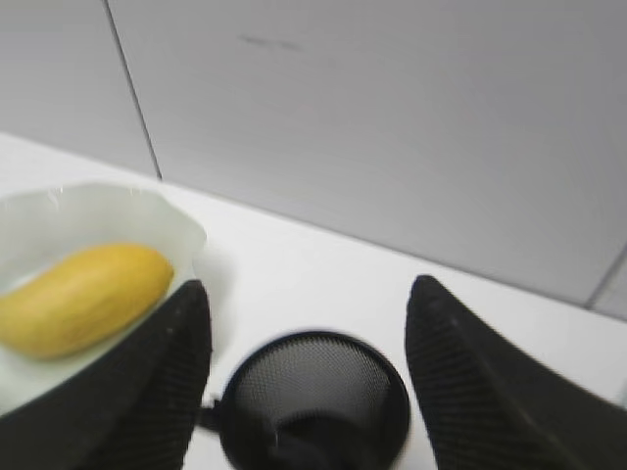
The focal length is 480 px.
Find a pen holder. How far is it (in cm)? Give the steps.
Pixel: (313, 397)
Edges: (220, 400), (409, 400)
Size in pixels = 409 - 220 = 189 px
Real size ≈ 8.1 cm
Distance = focal length · real size / size in pixels = 480 · 8.1 / 189 = 20.6 cm
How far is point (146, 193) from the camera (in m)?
0.38
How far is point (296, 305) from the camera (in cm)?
34.9
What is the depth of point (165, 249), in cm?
36.3
